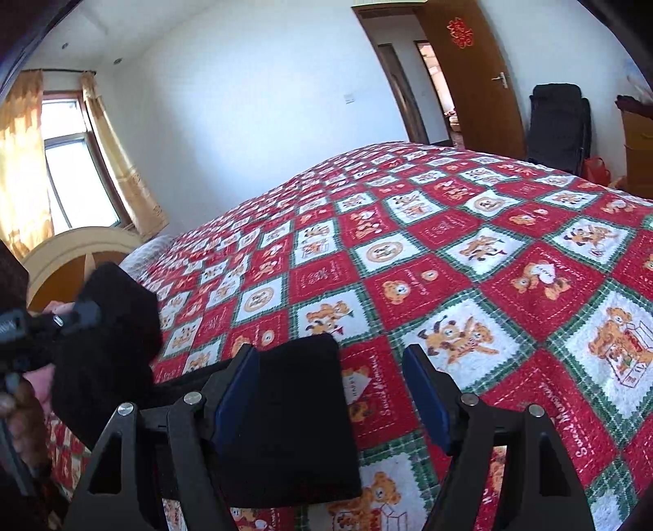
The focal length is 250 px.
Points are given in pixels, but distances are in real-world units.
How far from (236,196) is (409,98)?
10.256ft

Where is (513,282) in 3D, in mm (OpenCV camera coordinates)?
(164, 1, 179)

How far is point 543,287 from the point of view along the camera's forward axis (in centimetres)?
15.1

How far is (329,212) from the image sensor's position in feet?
1.798

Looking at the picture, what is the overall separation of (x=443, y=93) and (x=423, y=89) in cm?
42.9

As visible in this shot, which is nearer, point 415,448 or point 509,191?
point 415,448

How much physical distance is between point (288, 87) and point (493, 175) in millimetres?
2168

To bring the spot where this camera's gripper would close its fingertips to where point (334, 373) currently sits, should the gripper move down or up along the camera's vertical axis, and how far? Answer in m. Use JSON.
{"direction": "down", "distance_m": 0.035}

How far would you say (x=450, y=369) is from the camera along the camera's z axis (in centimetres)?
15.4

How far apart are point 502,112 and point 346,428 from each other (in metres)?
2.607

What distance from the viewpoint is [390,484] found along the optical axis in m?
0.109

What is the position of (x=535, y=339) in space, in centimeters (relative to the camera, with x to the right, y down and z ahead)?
(14.0, 3.9, 12.5)

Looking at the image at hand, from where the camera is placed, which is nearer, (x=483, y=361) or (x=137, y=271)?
(x=483, y=361)

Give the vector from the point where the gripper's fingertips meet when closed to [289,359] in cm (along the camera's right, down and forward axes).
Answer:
(-3.6, 3.2, 8.1)

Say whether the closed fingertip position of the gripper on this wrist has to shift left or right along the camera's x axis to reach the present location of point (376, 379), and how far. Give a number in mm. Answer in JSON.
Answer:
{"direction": "right", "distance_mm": 35}

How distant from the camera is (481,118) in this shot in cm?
178.2

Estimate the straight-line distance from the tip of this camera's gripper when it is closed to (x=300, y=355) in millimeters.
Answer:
88

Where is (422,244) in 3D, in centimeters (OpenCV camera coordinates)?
(12.5, -4.9, 31.7)

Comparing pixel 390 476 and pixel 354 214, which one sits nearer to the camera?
pixel 390 476

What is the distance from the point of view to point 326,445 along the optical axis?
143 mm

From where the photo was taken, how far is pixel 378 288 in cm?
27.6

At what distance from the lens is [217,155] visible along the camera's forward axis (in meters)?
1.989

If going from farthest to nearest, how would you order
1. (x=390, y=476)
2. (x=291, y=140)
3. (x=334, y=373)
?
(x=291, y=140) → (x=334, y=373) → (x=390, y=476)

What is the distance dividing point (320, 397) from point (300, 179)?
1254 mm

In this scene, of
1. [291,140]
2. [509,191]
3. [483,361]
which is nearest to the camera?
[483,361]

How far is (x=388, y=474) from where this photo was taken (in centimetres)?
11.5

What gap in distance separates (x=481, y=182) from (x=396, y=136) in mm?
2116
